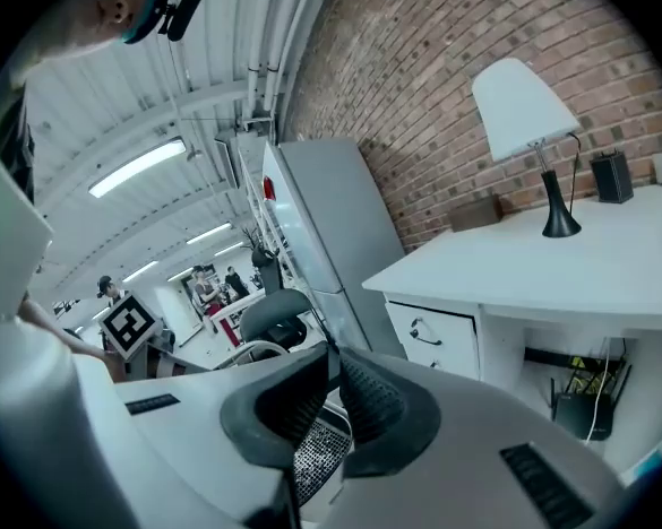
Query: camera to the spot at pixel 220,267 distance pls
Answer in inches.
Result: Estimated at 142.6 in.
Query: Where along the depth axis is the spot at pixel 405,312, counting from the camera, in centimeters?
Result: The spot at pixel 405,312 sits about 49.0 cm away.
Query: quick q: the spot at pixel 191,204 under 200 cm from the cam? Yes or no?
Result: no
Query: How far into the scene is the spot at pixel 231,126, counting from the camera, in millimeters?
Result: Somewhere near 1699 mm.
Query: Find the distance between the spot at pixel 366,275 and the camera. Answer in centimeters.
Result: 91.7 cm.
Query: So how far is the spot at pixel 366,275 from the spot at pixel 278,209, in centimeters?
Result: The distance is about 68.0 cm.
